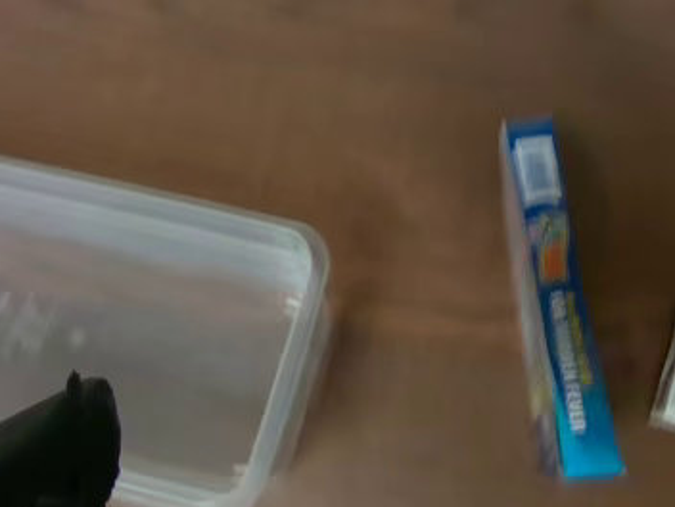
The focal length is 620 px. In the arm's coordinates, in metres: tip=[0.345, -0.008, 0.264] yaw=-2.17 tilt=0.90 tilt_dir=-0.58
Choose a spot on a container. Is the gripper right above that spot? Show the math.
Container: at (14, 273)
Going straight down, the gripper lands at: (439, 497)
Gap right in the image ≈ -0.271 m
Gap up in the image ≈ 0.126 m
Image right, in the arm's axes = (cos(yaw), sin(yaw)) = (cos(-2.17), sin(-2.17)) = (-0.564, -0.826)
Image up, in the arm's axes = (-sin(yaw), cos(yaw)) = (0.826, -0.564)
Move = gap right × image right + gap up × image up = -0.271 × (-0.564, -0.826) + 0.126 × (0.826, -0.564) = (0.257, 0.153) m
Target = tip + move = (0.345, -0.008) + (0.257, 0.153) = (0.602, 0.145) m
Distance to move = √(0.257² + 0.153²) = 0.299 m
Lined up (within 0.02 m)? 0.299 ≥ 0.02, so no
